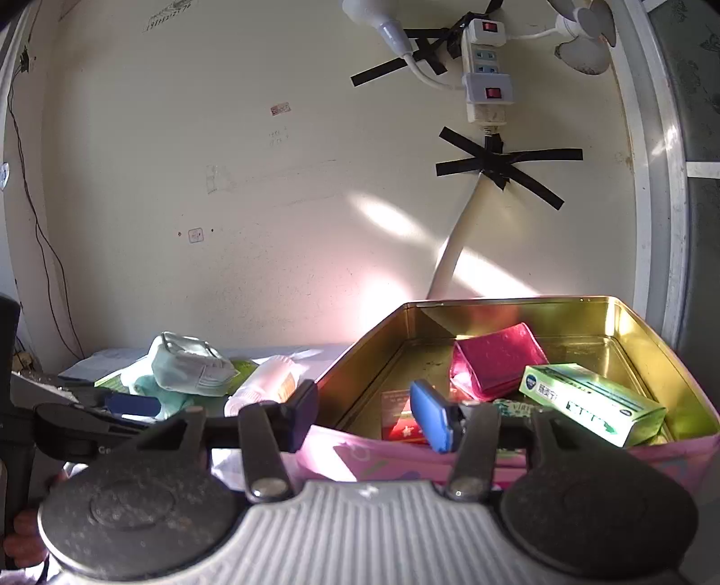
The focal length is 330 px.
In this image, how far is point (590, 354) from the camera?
0.363 meters

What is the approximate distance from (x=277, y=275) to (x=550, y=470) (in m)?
0.525

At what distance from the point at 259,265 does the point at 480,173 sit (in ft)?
1.247

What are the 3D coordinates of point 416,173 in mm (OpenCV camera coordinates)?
(71, -198, 456)

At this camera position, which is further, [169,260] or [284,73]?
[169,260]

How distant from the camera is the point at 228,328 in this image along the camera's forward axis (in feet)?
1.923

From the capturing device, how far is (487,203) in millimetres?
453

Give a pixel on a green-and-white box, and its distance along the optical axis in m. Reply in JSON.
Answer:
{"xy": [590, 402], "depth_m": 0.207}

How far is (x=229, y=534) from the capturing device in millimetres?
41

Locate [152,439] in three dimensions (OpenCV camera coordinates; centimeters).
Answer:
(-5.4, 3.3, 6.7)

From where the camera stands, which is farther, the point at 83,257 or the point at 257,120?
the point at 83,257

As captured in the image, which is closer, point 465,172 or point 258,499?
point 258,499

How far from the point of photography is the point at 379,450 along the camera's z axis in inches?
7.21

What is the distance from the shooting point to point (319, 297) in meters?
0.540

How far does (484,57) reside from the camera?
34.4 cm

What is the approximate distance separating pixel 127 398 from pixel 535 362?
0.405m

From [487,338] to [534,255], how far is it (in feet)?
0.673

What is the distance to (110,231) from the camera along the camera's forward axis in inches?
22.17
